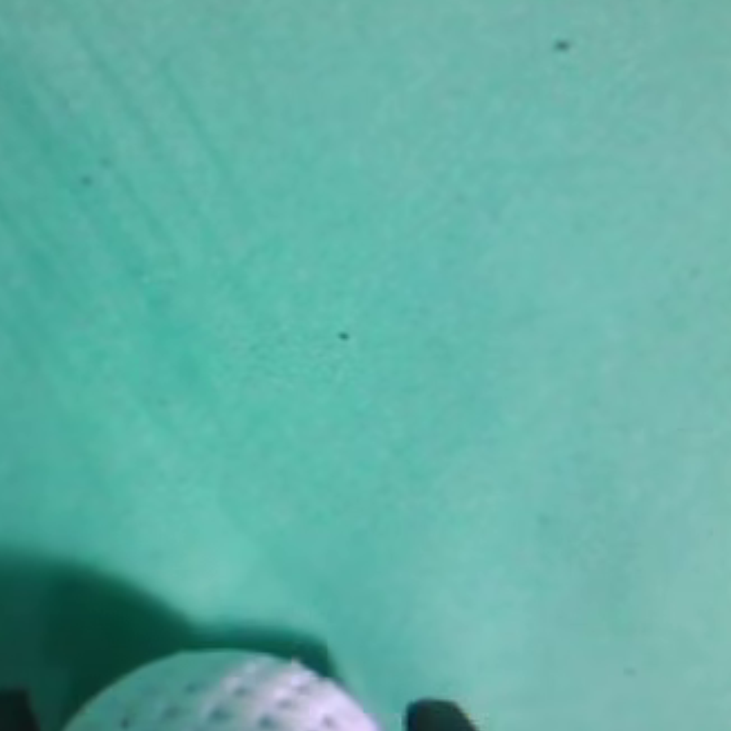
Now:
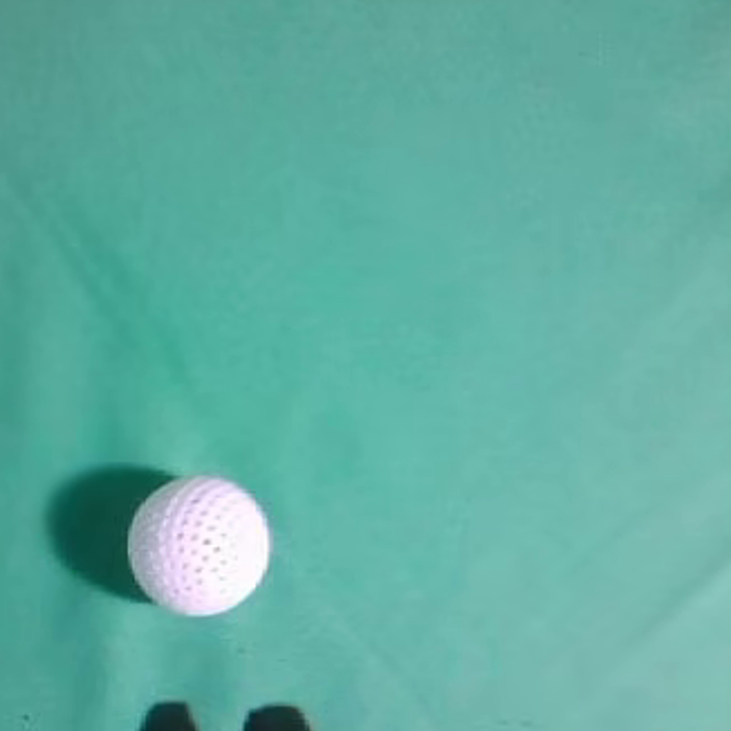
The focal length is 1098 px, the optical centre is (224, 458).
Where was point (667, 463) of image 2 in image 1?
out of view
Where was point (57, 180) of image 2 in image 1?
out of view
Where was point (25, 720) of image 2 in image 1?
out of view
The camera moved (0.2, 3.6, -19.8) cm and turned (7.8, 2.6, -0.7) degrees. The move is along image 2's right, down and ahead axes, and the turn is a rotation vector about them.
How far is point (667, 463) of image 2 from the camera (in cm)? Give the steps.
Match in image 1: out of view, so can't triangulate
Depth ≈ 35.3 cm
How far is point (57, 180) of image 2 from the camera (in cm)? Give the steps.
Match in image 1: out of view, so can't triangulate
Depth ≈ 35.6 cm
